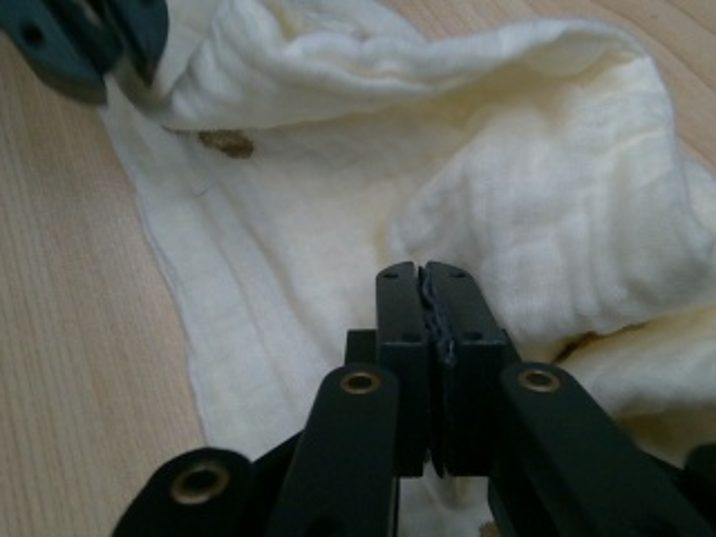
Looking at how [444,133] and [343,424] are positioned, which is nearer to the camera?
[343,424]

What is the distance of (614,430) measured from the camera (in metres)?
0.054

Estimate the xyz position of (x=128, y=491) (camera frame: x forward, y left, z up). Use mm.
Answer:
(111, 52, -50)

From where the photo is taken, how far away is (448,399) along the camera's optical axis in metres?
0.070

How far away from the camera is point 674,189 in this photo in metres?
0.072

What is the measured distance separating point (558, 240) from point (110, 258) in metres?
0.115

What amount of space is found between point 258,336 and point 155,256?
38 mm

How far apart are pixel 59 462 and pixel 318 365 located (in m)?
0.065

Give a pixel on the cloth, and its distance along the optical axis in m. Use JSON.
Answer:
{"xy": [533, 189], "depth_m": 0.082}

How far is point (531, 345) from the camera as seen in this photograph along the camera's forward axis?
8.2cm

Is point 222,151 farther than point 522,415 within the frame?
Yes

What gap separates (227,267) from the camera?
0.129m

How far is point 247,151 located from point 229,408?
0.072m

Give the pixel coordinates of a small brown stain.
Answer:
(224,139)

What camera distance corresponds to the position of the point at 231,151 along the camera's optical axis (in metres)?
0.142

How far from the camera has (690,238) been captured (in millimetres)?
71

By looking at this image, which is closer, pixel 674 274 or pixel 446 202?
pixel 674 274

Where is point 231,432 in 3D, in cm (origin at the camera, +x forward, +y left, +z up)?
(11.3, 2.9, -3.8)

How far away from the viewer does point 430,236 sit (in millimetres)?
98
